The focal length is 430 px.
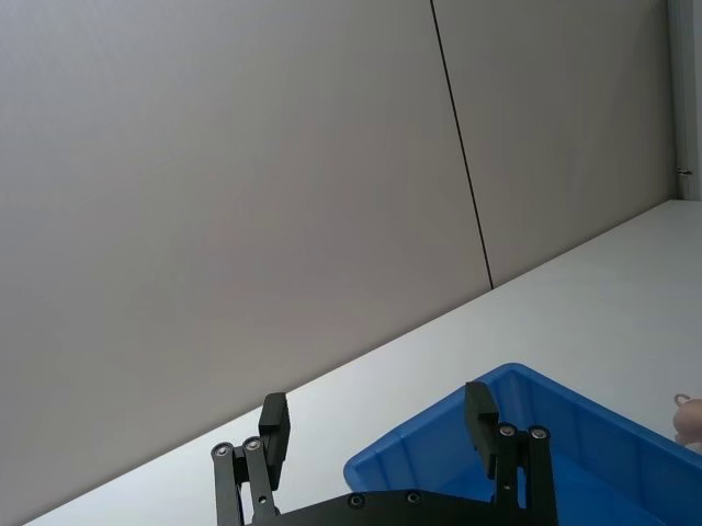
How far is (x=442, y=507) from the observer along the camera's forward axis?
0.113 m

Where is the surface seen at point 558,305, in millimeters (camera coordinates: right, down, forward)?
(276, 66, 577)

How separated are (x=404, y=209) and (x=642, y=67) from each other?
49.1 cm

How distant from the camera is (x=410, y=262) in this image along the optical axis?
612mm

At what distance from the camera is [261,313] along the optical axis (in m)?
0.535

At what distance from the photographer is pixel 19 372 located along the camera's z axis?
438 mm

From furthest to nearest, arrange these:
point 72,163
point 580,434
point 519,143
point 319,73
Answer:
1. point 519,143
2. point 319,73
3. point 72,163
4. point 580,434

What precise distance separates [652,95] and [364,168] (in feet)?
1.789

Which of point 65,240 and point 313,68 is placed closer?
point 65,240

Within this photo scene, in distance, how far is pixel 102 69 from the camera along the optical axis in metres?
0.429

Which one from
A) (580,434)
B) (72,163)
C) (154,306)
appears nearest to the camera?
(580,434)

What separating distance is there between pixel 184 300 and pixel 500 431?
42.3 centimetres

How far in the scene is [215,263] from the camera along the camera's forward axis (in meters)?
0.502

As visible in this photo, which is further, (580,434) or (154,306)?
(154,306)

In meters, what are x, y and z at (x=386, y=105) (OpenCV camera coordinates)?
(0.044, -0.194, 0.557)

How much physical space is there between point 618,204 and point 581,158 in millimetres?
126

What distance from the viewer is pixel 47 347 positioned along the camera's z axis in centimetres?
44.5

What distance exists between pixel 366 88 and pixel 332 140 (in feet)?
0.265

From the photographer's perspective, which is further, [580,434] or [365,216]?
[365,216]

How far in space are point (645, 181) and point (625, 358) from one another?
469 mm

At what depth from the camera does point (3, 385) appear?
43.4 centimetres

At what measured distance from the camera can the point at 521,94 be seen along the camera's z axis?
632 millimetres

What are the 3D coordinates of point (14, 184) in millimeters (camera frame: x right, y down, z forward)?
(-326, -69, 413)
